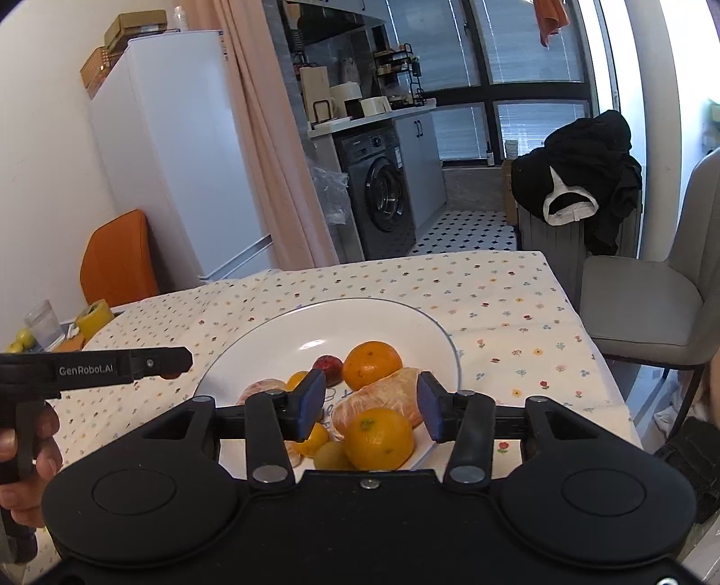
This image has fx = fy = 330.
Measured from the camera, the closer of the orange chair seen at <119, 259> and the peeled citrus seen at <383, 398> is the peeled citrus.
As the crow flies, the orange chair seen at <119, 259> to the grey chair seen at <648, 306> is sixty-six inches.
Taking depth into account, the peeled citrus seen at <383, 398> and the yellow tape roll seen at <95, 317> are twenty-three inches apart.
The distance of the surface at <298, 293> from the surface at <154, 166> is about thirty-two inches.
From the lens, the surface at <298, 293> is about seventeen inches away.
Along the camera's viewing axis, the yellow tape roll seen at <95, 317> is eighteen inches out.
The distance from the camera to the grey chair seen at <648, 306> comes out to twenty-five inches.
